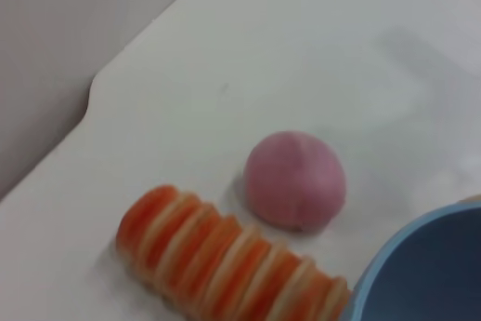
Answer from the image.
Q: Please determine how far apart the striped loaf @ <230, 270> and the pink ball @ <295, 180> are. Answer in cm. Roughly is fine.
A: Approximately 7 centimetres
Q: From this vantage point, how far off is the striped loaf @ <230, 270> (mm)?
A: Approximately 300 millimetres
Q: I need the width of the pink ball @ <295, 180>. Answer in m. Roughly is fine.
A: Approximately 0.06 metres
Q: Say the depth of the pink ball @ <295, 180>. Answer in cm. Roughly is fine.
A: Approximately 34 centimetres
